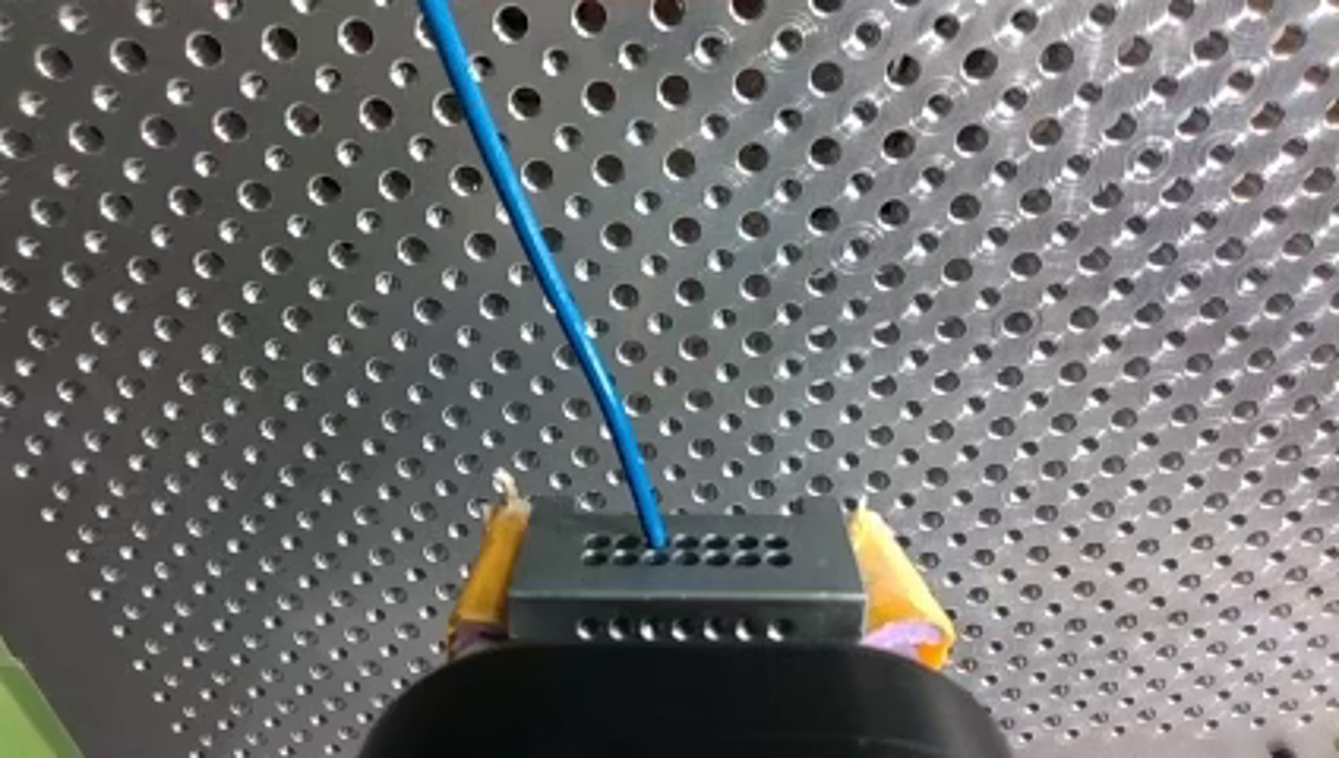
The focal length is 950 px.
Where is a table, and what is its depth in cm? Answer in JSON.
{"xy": [1027, 238], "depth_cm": 28.0}
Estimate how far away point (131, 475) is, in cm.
32.7
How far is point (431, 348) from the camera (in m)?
0.300
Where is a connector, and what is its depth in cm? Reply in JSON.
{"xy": [680, 554], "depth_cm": 11.1}
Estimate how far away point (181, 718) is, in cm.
40.4
